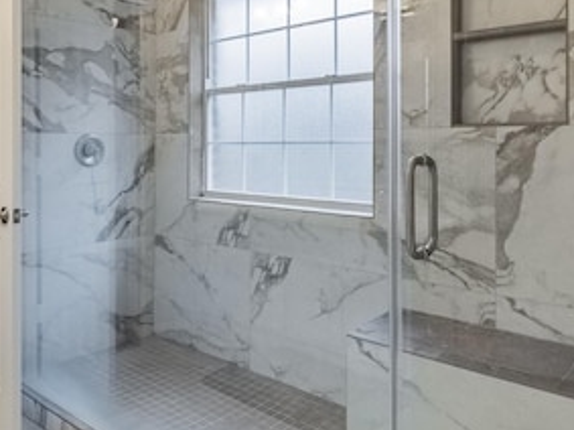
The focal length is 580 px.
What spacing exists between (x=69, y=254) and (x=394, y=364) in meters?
1.69

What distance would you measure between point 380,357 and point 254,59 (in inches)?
62.1

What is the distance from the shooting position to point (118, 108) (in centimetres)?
297

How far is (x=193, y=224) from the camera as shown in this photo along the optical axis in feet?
9.91

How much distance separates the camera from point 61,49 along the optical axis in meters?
2.67

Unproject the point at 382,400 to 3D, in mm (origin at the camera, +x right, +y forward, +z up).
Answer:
(298, 1967, -581)

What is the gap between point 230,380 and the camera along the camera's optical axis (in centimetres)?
277

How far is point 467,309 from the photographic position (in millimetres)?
2213

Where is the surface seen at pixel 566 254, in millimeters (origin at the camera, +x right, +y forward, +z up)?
(940, 2044, -119)

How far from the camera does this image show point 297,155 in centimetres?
274

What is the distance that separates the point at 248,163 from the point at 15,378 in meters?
1.40

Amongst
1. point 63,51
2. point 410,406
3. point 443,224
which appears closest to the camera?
point 410,406

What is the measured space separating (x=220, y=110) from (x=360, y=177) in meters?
0.92

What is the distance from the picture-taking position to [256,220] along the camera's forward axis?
2.80 metres

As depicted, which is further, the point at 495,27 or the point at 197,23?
the point at 197,23

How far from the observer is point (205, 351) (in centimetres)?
298

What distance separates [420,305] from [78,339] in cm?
164

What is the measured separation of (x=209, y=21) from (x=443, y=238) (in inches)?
65.1

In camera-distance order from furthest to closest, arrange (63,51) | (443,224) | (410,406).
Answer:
(63,51) → (443,224) → (410,406)

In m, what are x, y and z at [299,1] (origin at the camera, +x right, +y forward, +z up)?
(0.05, 2.64, 1.03)

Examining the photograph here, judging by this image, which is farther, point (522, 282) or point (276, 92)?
point (276, 92)

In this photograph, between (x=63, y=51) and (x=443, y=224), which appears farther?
(x=63, y=51)

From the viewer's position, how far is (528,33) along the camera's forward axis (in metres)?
2.05
